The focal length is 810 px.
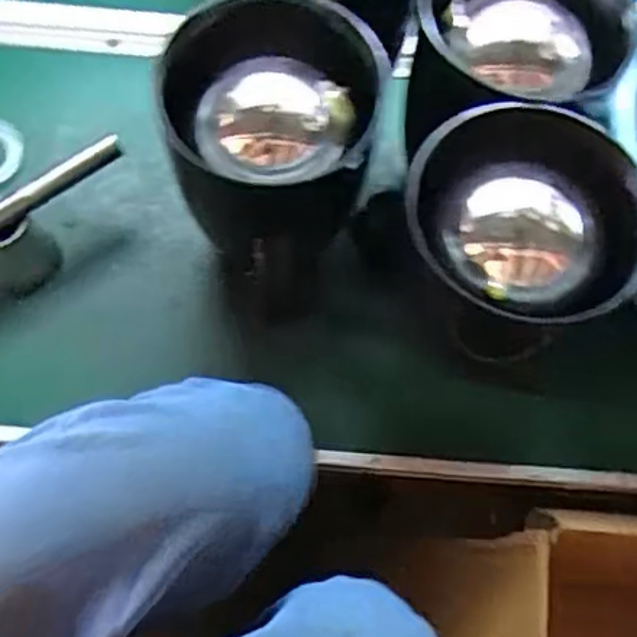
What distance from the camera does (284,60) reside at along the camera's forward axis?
1.548ft

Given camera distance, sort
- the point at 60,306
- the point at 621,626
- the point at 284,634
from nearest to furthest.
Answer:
the point at 284,634, the point at 60,306, the point at 621,626

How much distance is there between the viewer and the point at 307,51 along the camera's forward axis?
0.470 metres

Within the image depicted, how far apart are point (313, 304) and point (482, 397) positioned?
14.0 cm

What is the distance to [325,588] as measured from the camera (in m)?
0.427

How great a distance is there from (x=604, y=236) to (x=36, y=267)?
1.282ft

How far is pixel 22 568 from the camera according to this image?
1.336 feet

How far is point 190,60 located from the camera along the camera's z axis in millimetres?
479

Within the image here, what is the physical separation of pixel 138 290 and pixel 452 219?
0.827 ft

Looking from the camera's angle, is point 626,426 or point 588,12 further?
point 626,426

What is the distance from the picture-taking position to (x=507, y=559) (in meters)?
0.526

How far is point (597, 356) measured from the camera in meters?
0.576

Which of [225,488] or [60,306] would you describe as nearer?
[225,488]

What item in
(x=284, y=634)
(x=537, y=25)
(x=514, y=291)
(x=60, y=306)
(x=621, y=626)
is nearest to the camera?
(x=284, y=634)

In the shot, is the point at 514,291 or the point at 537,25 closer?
the point at 514,291

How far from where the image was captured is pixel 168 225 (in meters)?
0.613

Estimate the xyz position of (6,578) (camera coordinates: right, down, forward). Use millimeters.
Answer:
(-158, 131, 407)

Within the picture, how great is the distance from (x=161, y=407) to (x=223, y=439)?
3.8 centimetres

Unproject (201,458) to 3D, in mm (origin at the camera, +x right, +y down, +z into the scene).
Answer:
(-61, 73, 424)

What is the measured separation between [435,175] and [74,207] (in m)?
0.307

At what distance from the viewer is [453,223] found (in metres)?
0.448

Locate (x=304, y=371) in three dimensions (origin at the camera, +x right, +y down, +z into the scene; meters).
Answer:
(-0.010, 0.039, 0.599)

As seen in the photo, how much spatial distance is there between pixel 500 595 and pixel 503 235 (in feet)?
0.762
